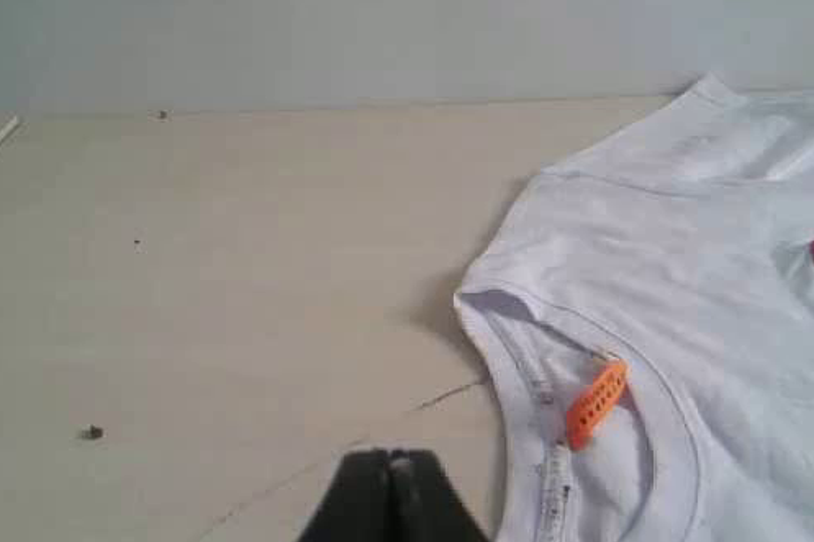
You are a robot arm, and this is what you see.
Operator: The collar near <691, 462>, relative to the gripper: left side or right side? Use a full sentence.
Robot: To line up with the collar near <691, 462>, the gripper must shift right.
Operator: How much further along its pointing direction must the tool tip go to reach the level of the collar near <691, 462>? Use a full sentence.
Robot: The approach-axis offset between the TCP and the collar near <691, 462> is 7.5 in.
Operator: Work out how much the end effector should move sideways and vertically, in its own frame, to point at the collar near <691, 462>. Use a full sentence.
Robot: The sideways and vertical offset from the gripper's axis to the collar near <691, 462> is 5.0 in right and 4.4 in down.
